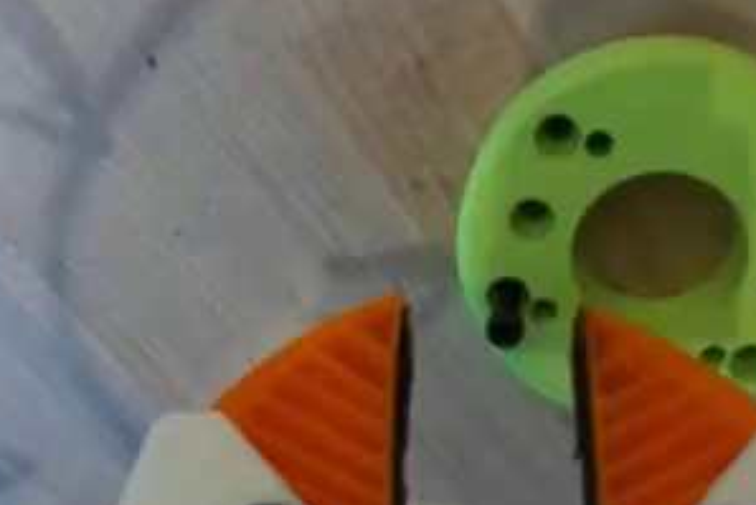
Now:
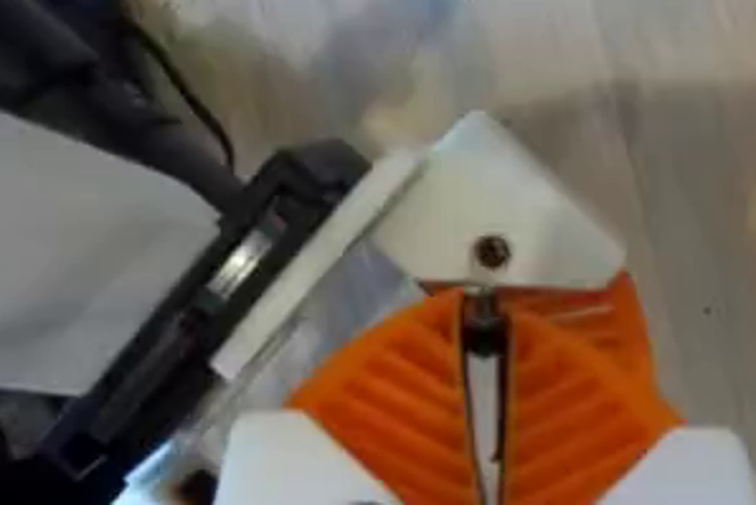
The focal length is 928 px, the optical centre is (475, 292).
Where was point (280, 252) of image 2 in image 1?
moved
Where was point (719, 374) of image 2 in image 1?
[232, 164]
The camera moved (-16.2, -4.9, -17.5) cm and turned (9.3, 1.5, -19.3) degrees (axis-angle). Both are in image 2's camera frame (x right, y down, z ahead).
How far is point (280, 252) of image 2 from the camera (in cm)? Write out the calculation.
In image 1: it moved, so can't triangulate
Depth ≈ 21.3 cm
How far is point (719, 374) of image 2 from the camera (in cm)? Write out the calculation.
In image 1: (232, 164)
Lens distortion: small
With the camera's turn undone = (232, 164) rotated by (-9.3, -1.5, 19.3) degrees = (241, 236)
Disparity in x = 241 - 719 = -478 px
Pixels from centre = 241 - 475 = -234 px
Depth = (focal length × move right - pixels from centre × move ahead) / disparity = (928 × (-16.2) - (-234) × (-17.5)) / (-478) = (-15033.6 - 4095) / (-478) = -19128.6 / (-478) = 40.0 cm
